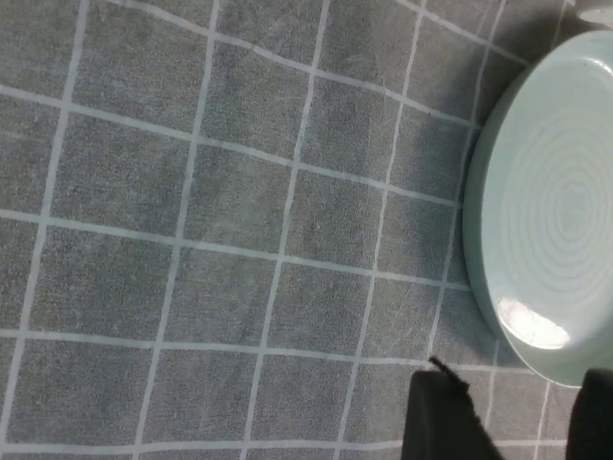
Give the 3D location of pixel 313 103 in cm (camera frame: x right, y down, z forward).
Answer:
(0.3, -5.4, 29.6)

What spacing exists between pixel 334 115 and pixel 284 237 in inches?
2.32

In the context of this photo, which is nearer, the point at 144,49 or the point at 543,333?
the point at 144,49

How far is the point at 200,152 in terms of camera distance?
263mm

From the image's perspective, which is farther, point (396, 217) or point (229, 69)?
point (396, 217)

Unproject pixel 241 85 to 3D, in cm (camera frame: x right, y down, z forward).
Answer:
(-2.6, -5.8, 27.3)

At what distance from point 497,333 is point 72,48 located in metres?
0.255

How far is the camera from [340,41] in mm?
303

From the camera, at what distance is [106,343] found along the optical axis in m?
0.244

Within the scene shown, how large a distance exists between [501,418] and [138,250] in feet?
0.810

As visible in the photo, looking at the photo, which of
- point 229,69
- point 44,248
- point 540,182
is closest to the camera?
point 44,248

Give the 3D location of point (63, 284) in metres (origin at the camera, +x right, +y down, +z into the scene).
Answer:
(-0.085, 0.019, 0.232)

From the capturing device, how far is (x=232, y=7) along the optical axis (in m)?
0.268

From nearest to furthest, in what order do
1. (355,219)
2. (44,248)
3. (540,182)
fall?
(44,248) < (355,219) < (540,182)

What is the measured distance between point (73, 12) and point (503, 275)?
0.258 m

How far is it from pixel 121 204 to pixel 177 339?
5.8 centimetres

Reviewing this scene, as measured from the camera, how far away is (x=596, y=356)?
0.430 metres

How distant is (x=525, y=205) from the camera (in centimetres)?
38.5

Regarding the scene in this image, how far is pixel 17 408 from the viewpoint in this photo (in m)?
0.225

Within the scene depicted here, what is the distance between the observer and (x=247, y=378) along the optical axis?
11.20 inches

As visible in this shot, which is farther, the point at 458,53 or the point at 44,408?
the point at 458,53

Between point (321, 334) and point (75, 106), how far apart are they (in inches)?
5.74

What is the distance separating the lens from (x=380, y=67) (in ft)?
1.045
